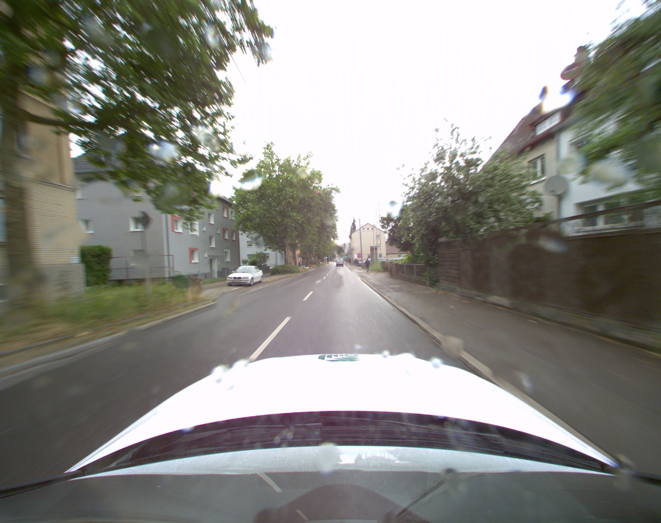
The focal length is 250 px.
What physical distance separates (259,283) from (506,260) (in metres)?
17.2

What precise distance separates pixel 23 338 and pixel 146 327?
6.19 feet

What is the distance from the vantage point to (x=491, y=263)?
703cm

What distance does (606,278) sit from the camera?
400cm

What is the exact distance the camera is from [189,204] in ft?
33.2

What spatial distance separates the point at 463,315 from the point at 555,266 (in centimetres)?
206

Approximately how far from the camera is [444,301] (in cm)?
793

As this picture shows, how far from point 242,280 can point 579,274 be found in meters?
16.9

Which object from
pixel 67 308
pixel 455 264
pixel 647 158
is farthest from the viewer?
pixel 455 264

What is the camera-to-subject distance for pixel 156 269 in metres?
20.6

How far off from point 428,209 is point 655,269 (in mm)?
7435

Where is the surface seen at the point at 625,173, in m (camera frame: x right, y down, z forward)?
(7.63, -2.25, 6.50)

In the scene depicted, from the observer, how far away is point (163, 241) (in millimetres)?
20589

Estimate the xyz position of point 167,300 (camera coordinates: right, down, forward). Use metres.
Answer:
(-5.28, 1.26, 7.80)

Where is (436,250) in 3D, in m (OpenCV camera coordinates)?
(4.41, -0.39, 10.75)

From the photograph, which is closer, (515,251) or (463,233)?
(515,251)

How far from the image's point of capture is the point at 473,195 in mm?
10255

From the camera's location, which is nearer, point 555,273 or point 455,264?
point 555,273

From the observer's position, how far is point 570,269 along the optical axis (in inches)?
183

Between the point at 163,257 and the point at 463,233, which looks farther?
the point at 163,257

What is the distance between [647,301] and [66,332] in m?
9.80

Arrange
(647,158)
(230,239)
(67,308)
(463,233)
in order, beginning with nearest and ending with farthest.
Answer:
(647,158), (67,308), (463,233), (230,239)

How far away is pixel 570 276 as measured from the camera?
4639 millimetres
